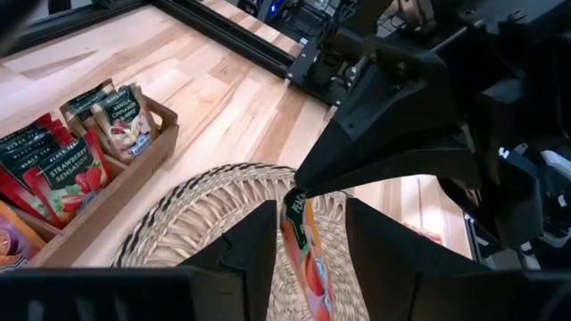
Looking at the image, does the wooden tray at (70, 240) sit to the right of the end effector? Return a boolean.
false
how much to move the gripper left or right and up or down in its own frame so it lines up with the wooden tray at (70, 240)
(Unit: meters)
left: 0.182, down: 0.078
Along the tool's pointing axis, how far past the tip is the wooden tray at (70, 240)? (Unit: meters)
0.094
